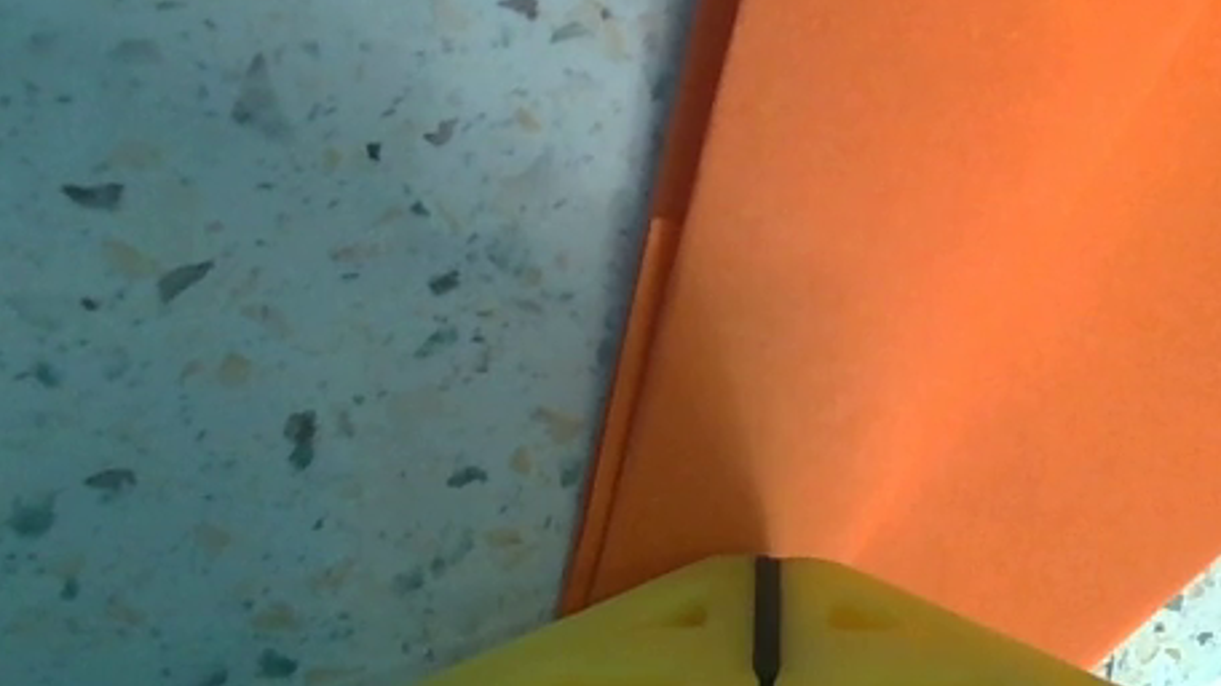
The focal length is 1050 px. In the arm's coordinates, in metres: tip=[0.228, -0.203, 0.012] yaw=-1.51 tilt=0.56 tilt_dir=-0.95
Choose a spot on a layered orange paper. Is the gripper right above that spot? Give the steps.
Layered orange paper: at (1067, 204)
Where the gripper would land: (751, 593)
Error right in the picture ≈ 0.035 m
Error up in the picture ≈ 0.034 m
Picture right, in the arm's axes = (cos(yaw), sin(yaw)) = (cos(-1.51), sin(-1.51)) = (0.061, -0.998)
Picture up, in the arm's axes = (-sin(yaw), cos(yaw)) = (0.998, 0.061)
Move = error right × picture right + error up × picture up = 0.035 × (0.061, -0.998) + 0.034 × (0.998, 0.061) = (0.036, -0.033) m
New position = tip + move = (0.228, -0.203) + (0.036, -0.033) = (0.264, -0.236) m
Distance to move = √(0.036² + (-0.033)²) = 0.049 m
Lined up (within 0.02 m)? 0.049 ≥ 0.02, so no
